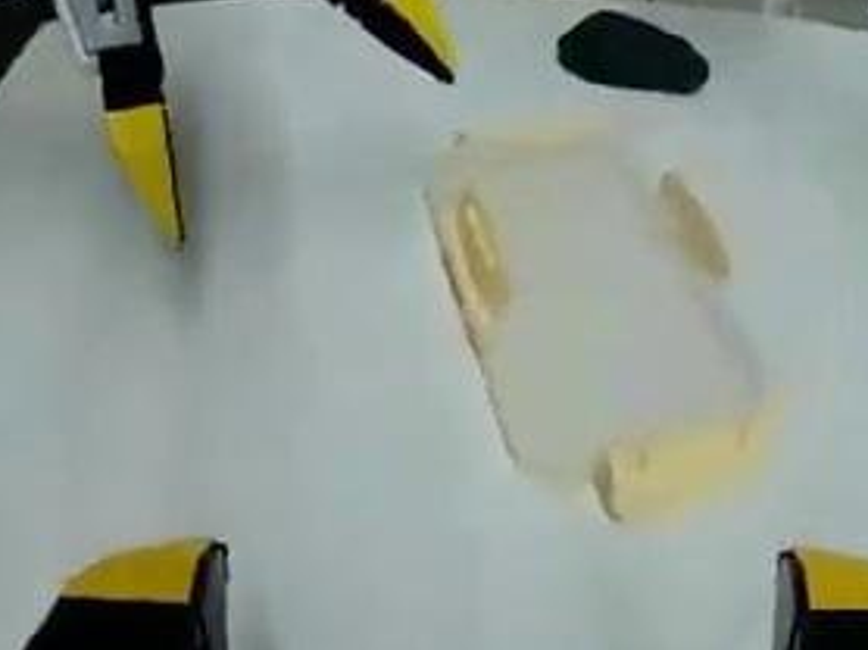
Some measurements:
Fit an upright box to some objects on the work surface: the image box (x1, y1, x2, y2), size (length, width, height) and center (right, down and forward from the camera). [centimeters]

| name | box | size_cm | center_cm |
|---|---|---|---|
| beige plastic tray | [428, 134, 765, 519] | [20.1, 12.1, 2.9] | [6.7, -2.5, 25.9] |

